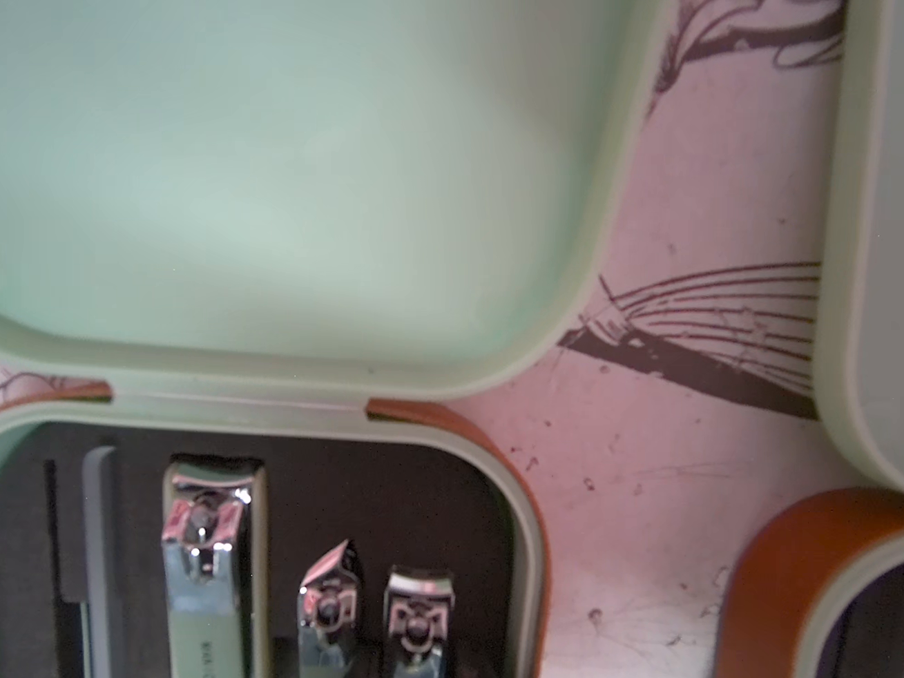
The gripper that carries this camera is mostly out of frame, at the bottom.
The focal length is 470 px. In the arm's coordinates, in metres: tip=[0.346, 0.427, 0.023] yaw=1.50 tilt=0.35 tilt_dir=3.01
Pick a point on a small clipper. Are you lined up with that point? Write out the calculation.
Small clipper: pixel (414, 615)
Going straight down, the gripper lands at: (419, 668)
Offset right in the image ≈ -0.001 m
Offset up in the image ≈ 0.015 m
Image right, in the arm's axes = (cos(yaw), sin(yaw)) = (cos(1.50), sin(1.50)) = (0.071, 0.997)
Image up, in the arm's axes = (-sin(yaw), cos(yaw)) = (-0.997, 0.071)
Move = offset right × image right + offset up × image up = -0.001 × (0.071, 0.997) + 0.015 × (-0.997, 0.071) = (-0.015, 0.000) m
Goal = tip + move = (0.346, 0.427) + (-0.015, 0.000) = (0.331, 0.427) m
Length of the move = √((-0.015)² + 0.000²) = 0.015 m
Lined up (within 0.02 m)? 0.015 < 0.02, so yes
